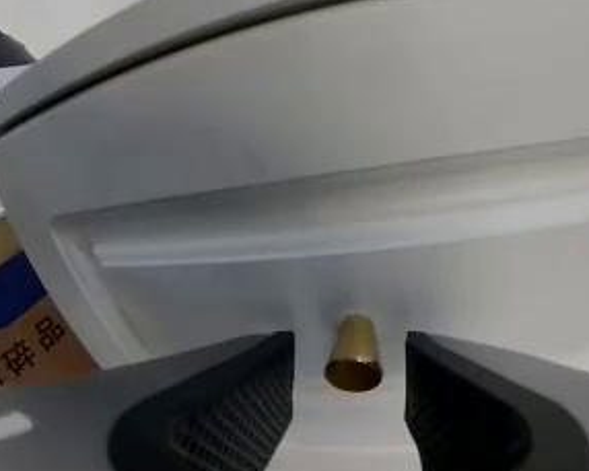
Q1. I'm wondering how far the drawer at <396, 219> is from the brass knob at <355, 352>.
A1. Around 1.8 in.

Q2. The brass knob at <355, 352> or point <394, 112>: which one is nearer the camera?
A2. Point <394, 112>.

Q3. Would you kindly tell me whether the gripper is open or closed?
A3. It is open

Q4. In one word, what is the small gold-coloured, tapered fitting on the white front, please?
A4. Knob

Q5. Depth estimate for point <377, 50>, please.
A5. Around 2.8 in.

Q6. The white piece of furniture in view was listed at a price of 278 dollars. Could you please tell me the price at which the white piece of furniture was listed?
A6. It was listed at 278 dollars.

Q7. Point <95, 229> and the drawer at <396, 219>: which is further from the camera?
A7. Point <95, 229>.

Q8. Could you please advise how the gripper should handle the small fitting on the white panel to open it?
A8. Grip it firmly, pull straight

